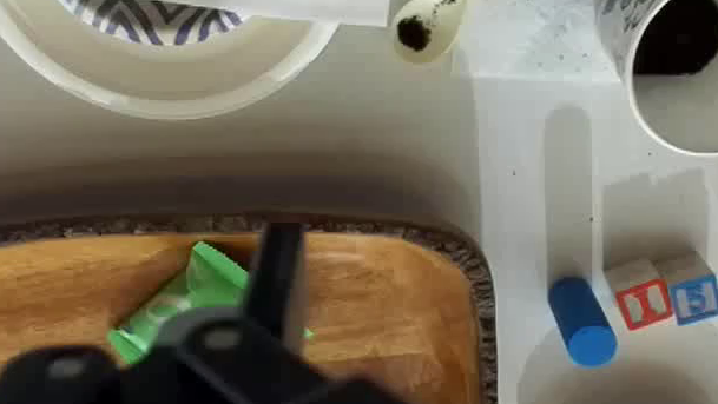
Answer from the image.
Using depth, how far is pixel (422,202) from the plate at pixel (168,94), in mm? 167 millimetres
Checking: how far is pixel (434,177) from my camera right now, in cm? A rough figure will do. 53 centimetres
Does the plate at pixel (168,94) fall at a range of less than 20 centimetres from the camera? Nope
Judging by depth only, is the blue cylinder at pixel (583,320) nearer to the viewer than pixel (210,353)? Nope
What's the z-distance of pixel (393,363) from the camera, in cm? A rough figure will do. 57 centimetres
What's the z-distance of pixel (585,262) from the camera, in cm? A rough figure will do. 56 centimetres
